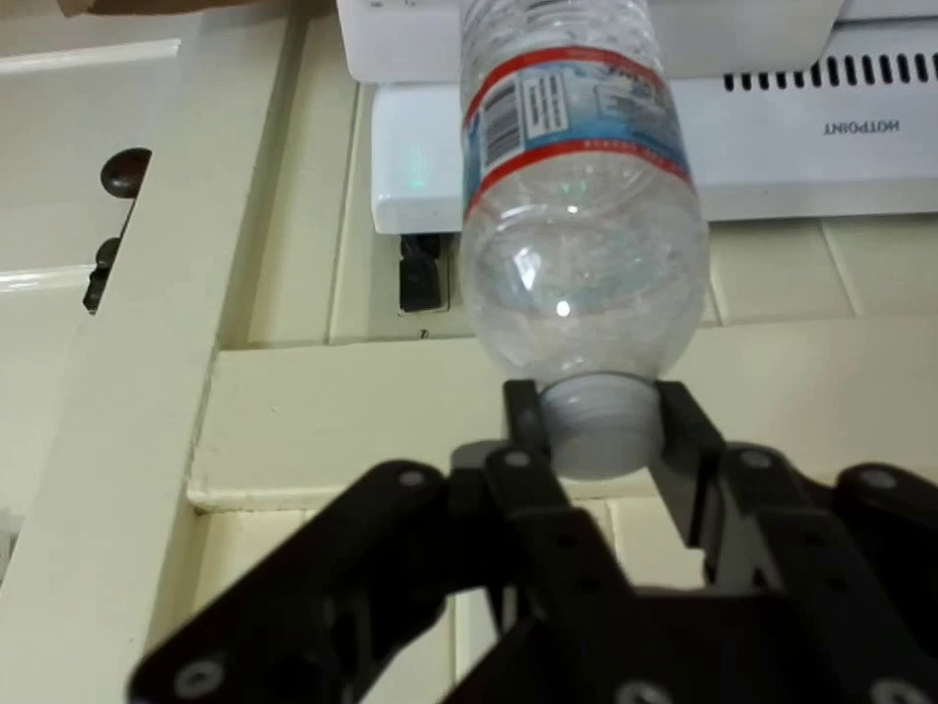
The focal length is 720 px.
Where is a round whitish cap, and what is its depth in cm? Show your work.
Position in the image: (600, 407)
Endpoints: (594, 374), (613, 477)
Size in pixels = sqrt((613 - 594)^2 + (477 - 374)^2) = 105 px
Real size: about 2.4 cm
Depth = focal length * real size / size in pixels = 720 * 2.4 / 105 = 16.5 cm
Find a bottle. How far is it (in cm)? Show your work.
Position in the image: (583, 245)
Endpoints: (462, 239), (705, 239)
Size in pixels = 705 - 462 = 243 px
Real size: about 5.9 cm
Depth = focal length * real size / size in pixels = 720 * 5.9 / 243 = 17.5 cm
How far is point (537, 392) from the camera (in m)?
0.160
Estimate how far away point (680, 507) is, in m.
0.144
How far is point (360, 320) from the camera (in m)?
0.472
